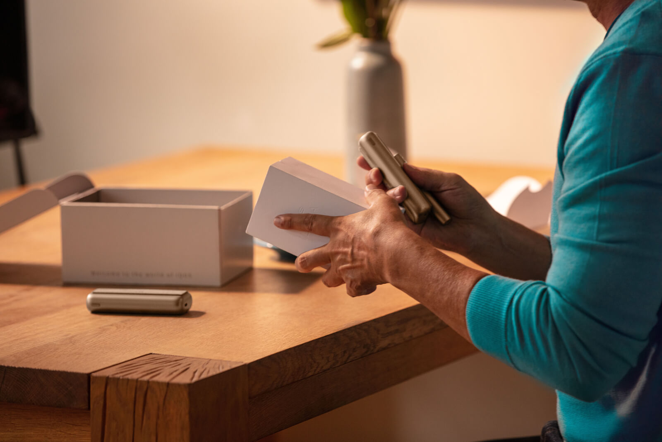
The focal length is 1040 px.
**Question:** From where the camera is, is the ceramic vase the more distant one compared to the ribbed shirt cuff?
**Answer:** Yes

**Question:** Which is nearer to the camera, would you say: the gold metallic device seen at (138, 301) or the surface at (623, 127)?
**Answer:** surface at (623, 127)

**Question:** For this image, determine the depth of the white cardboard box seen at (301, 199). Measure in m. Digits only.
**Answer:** 1.186

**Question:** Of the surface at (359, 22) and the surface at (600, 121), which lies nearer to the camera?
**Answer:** surface at (600, 121)

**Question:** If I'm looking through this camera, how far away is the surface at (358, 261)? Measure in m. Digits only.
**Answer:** 1.139

